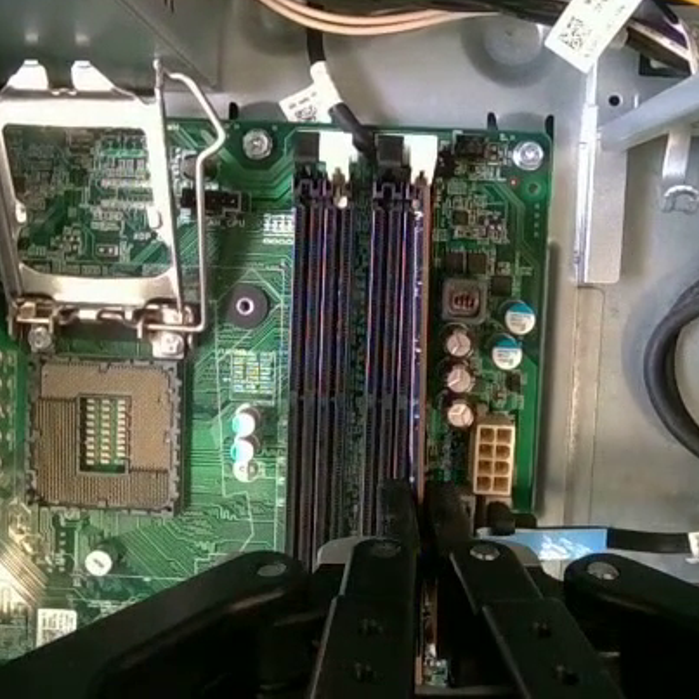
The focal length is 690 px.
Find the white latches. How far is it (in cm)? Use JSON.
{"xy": [415, 150], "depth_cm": 16.7}
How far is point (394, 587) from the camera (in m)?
0.104
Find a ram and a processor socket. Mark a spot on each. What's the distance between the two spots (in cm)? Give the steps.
Ram: pixel (415, 361), depth ≈ 17.3 cm
Processor socket: pixel (103, 429), depth ≈ 18.8 cm
Offset in the image plane ≈ 8.7 cm
Depth offset = 18.8 − 17.3 = 1.5 cm
Straight-line distance = √(offset in the image plane² + depth offset²) = √(8.7² + 1.5²) = 8.8 cm
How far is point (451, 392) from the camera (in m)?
0.180
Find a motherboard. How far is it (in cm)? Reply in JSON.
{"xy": [252, 302], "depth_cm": 18.6}
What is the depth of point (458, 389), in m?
0.175
